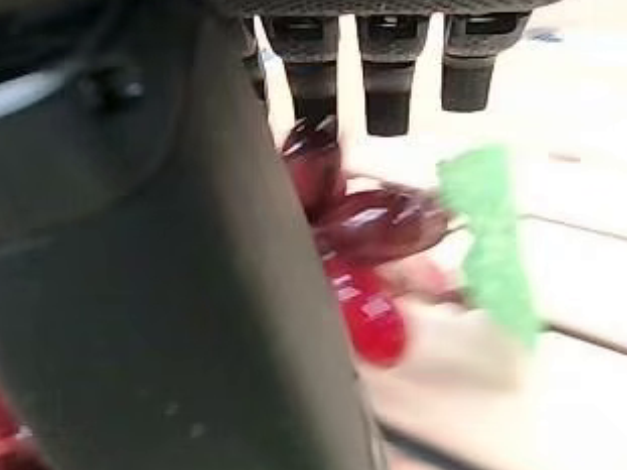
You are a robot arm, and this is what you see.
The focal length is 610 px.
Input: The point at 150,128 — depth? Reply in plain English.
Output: The camera sees the point at 150,128 at a depth of 5.5 centimetres.
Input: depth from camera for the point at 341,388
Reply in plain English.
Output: From where the picture was taken, the point at 341,388 is about 8.3 centimetres away.
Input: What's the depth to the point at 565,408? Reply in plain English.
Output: The camera depth at the point at 565,408 is 18.7 centimetres.
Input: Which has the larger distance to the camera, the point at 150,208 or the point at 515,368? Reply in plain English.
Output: Between the point at 150,208 and the point at 515,368, the object deeper in the scene is the point at 515,368.
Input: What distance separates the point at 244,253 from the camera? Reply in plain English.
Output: The point at 244,253 has a depth from the camera of 6.5 centimetres.
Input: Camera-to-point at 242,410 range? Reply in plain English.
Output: From the viewpoint of this photo, the point at 242,410 is 7.3 centimetres away.
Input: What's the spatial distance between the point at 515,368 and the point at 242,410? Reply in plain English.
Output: Taking depth into account, the point at 515,368 and the point at 242,410 are 15.0 centimetres apart.
